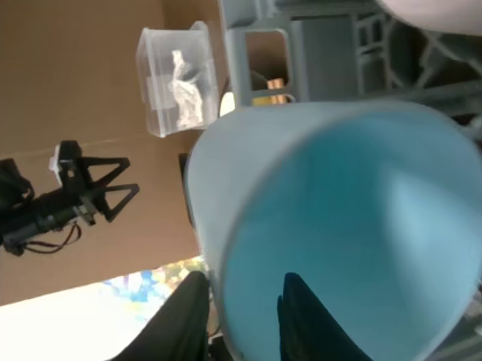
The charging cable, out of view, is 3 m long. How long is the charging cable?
The charging cable is 3 m long.
Current distance from fingertips to the cup at (360, 212)? In metres, please. Format: JSON
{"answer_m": 0.066}
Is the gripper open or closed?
Open.
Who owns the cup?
Can't tell from the photo.
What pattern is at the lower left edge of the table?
It has multicoloured patches, including blue and yellow, on a pale background.
